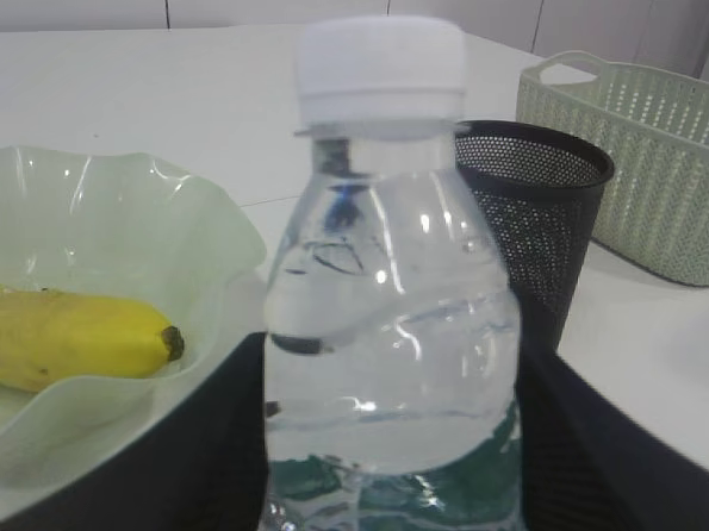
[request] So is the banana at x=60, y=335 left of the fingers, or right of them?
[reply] left
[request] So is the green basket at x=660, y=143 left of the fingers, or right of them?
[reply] right
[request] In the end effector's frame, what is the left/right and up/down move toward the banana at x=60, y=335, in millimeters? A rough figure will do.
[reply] 122 left and 43 down
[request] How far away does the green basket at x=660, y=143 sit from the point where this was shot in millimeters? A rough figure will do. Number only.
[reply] 334
